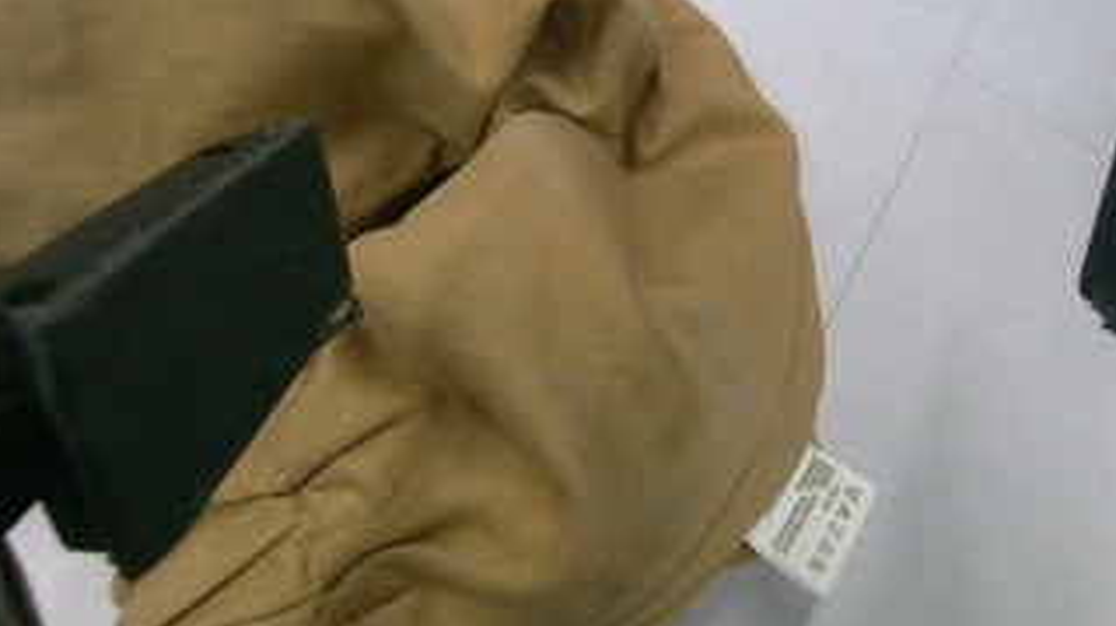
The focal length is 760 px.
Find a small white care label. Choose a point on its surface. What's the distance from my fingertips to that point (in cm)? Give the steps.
Where the fingertips would meet: at (691, 184), depth ≈ 10.8 cm
Small white care label: at (813, 519), depth ≈ 14.4 cm
Ahead = object depth − fingertip depth = 14.4 − 10.8 = 3.6 cm
Right of the fingertips ≈ 2.5 cm
Down from the fingertips ≈ 6.2 cm
Straight-line distance = √(ahead² + right² + down²) = √(3.6² + 2.5² + 6.2²) = 7.6 cm
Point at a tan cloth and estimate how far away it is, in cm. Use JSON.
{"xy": [495, 232], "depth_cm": 13.2}
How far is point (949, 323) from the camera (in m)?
0.206
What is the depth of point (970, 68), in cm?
24.2
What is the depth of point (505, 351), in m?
0.121
